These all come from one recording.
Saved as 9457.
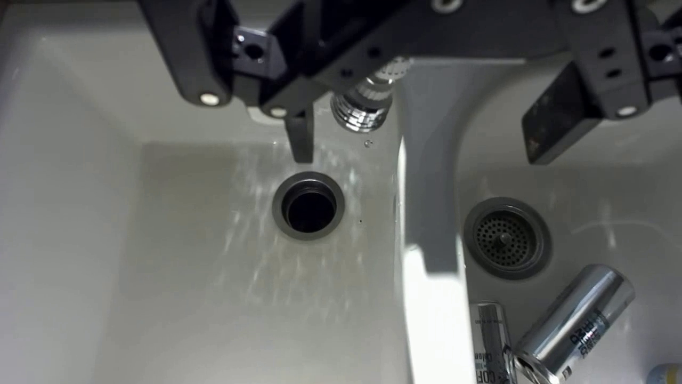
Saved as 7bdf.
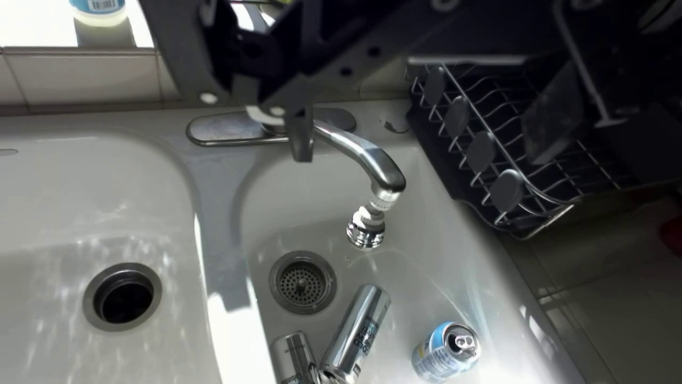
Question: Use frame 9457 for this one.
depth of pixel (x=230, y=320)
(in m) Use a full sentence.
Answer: The range from the camera to pixel (x=230, y=320) is 0.34 metres.

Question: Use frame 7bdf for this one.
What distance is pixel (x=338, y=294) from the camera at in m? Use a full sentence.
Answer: Pixel (x=338, y=294) has a depth from the camera of 0.46 metres.

